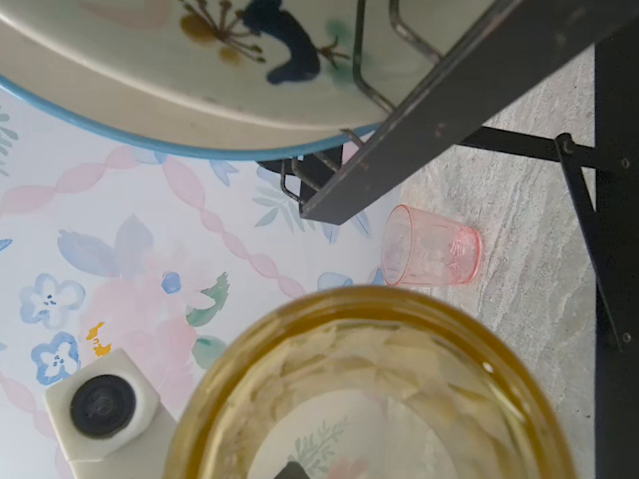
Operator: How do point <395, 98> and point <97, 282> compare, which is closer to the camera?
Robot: point <395, 98>
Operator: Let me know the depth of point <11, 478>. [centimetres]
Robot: about 59.8 centimeters
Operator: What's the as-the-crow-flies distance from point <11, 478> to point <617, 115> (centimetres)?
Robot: about 72.9 centimeters
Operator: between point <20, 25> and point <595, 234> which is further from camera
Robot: point <595, 234>
